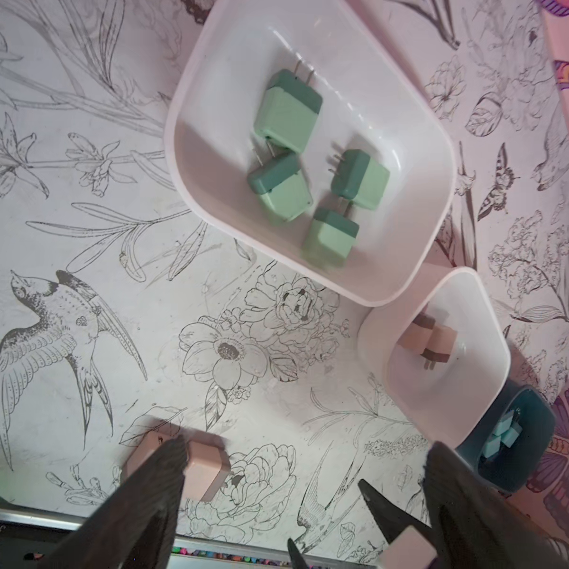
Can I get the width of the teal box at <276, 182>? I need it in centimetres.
Approx. 4.1 cm

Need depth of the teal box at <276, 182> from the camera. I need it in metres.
Approx. 0.262 m

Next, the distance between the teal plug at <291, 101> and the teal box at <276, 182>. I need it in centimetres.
Approx. 5.9 cm

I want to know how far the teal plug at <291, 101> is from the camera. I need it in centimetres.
Approx. 24.9 cm

